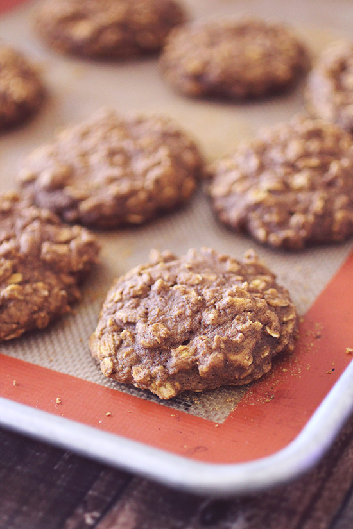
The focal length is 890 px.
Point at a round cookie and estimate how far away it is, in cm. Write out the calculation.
Pixel: (194, 323)
Edges: (90, 342), (294, 308)
Size in pixels = sqrt((294 - 90)^2 + (342 - 308)^2) = 207 px
True size ≈ 6.8 cm
Depth = focal length * true size / size in pixels = 890 * 6.8 / 207 = 29.2 cm
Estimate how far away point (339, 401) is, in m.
0.249
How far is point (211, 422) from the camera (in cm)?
27.9
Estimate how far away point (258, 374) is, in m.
0.288
